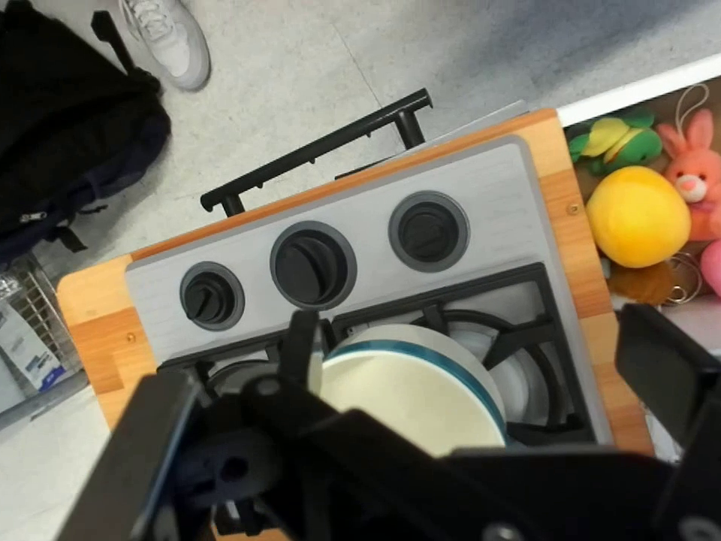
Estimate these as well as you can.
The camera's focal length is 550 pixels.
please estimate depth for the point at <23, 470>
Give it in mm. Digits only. 1285
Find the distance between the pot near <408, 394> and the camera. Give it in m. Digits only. 0.262
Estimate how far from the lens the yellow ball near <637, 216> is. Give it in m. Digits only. 0.325
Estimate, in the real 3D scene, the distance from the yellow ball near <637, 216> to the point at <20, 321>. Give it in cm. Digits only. 104.6
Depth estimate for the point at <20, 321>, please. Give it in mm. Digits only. 1017
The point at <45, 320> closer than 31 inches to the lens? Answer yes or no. No.
